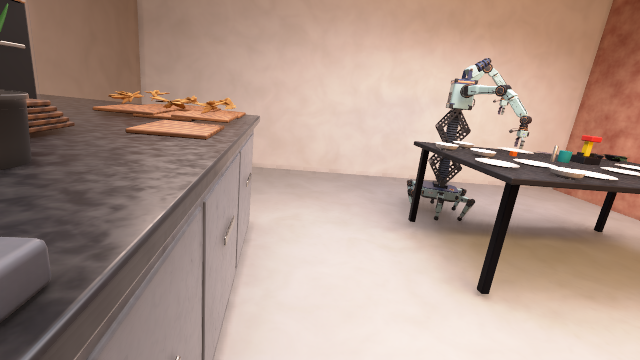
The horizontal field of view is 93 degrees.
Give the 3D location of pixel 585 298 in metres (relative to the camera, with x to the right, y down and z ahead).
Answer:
(1.759, 0.785, 2.038)

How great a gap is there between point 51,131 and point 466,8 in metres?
4.91

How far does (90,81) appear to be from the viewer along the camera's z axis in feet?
9.81

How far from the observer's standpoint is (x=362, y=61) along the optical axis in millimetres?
4297

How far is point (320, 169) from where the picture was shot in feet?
15.27

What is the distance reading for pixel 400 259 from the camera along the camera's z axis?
2283mm

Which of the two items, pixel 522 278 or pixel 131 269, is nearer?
pixel 131 269

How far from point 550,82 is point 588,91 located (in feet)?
2.05

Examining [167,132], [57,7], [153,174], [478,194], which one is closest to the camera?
[153,174]

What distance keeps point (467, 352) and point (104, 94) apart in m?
3.87

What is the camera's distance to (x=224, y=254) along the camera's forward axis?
4.258 ft

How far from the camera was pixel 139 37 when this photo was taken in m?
3.90

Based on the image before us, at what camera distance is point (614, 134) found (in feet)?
14.19

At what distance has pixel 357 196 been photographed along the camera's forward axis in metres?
3.67

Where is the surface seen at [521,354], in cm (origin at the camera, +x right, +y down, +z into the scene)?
(97.8, 84.7, 149.3)

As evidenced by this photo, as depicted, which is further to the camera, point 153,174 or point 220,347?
point 220,347

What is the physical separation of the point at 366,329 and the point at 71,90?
3121 millimetres

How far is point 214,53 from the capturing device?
13.297 ft

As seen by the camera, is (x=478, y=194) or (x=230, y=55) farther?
(x=478, y=194)

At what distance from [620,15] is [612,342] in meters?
4.98

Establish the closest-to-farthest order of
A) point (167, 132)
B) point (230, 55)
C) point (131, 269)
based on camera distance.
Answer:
1. point (131, 269)
2. point (167, 132)
3. point (230, 55)

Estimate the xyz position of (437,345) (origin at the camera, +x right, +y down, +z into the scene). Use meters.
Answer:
(0.570, 0.802, 1.492)

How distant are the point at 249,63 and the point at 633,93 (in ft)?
16.96
